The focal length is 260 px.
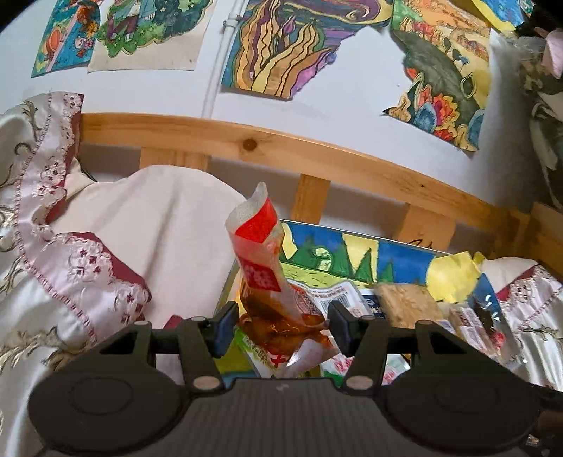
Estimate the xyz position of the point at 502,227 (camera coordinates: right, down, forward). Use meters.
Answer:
(0.475, -0.036, 0.417)

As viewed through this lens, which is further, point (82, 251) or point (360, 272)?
point (360, 272)

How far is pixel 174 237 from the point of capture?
0.282 metres

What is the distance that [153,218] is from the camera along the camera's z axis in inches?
10.73

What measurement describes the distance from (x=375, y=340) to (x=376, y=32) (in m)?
0.512

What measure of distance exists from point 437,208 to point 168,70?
54.0 cm

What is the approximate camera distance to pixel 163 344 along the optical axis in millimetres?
87

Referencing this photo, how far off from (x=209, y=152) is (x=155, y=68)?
224 millimetres

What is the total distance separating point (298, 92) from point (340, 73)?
0.083 m

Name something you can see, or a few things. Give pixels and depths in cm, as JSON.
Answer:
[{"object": "cream pillow", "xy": [158, 218], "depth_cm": 27.7}, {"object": "metal tray", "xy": [225, 288], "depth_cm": 24.4}, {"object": "floral satin bedcover", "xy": [88, 274], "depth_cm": 18.7}, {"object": "wooden headboard rail", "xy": [317, 155], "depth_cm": 36.7}, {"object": "wall", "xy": [358, 76], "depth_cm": 37.7}]

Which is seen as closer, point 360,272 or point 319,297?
point 319,297

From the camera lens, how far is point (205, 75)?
14.57 inches

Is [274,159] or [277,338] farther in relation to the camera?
[274,159]

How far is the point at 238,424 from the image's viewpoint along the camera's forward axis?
0.148 feet

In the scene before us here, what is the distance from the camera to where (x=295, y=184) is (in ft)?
1.287

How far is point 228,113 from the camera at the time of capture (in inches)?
15.76

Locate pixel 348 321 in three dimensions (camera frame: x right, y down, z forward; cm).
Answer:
(3.0, 3.6, 11.5)

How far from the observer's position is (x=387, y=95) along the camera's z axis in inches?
15.32
